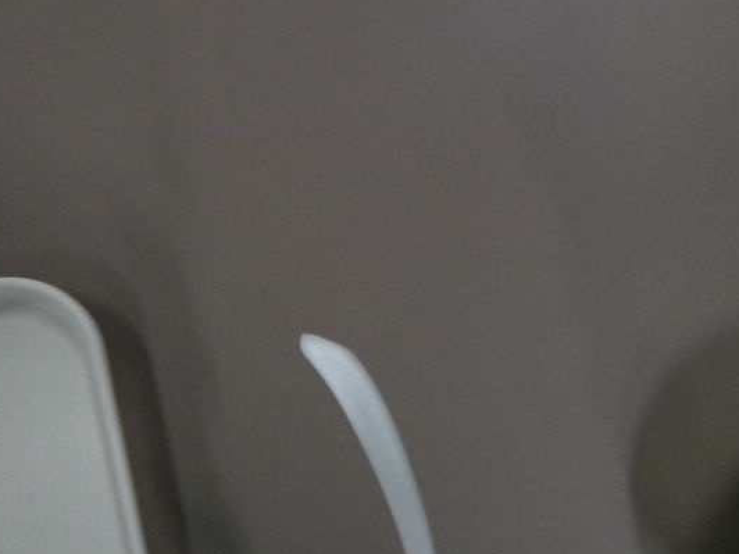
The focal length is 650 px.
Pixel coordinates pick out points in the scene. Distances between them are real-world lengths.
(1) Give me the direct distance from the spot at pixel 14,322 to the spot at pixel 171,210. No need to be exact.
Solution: around 3 inches
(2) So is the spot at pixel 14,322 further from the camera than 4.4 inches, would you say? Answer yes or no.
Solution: yes
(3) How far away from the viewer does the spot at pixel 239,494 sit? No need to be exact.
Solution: around 10 inches
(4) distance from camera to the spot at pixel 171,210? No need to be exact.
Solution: around 10 inches
